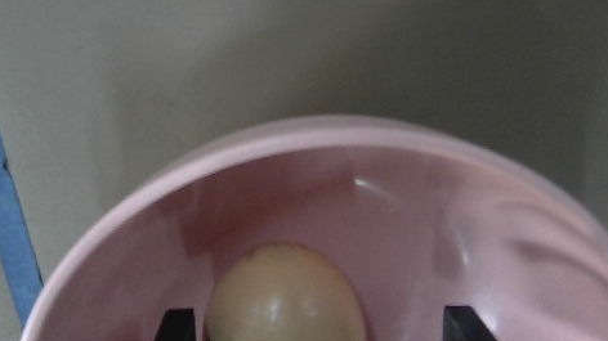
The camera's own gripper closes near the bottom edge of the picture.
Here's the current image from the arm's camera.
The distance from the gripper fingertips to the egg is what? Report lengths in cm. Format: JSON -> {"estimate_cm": 2.7}
